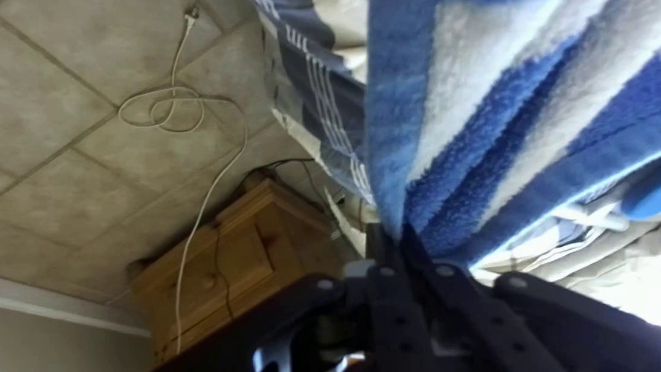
**Question:** Identify the one closer to the camera: the spot at column 47, row 121 or the spot at column 115, row 192.
**Answer:** The spot at column 47, row 121.

**Question:** In three-dimensional space, how far apart are the spot at column 47, row 121 and the spot at column 241, row 66 in centimeters? Round it.
**Answer:** Roughly 45 centimeters.

**Question:** quick q: the spot at column 553, row 343 under 6.3 centimeters from the cam?
**Answer:** No.

**Question:** Is the spot at column 159, row 240 farther from the camera than the spot at column 188, row 161, or is it the other way around?
**Answer:** The spot at column 159, row 240.

**Question:** What's the straight distance from the spot at column 1, row 309 over to the spot at column 553, row 343 in centimeters? Round it.
**Answer:** Roughly 152 centimeters.

**Question:** How far does the spot at column 188, row 161 sit from the spot at column 115, row 192 in centimeters? Round it.
**Answer:** Roughly 22 centimeters.

**Question:** i need the depth for the spot at column 241, row 66
Answer in centimeters. Round it.
**Answer:** Roughly 106 centimeters.

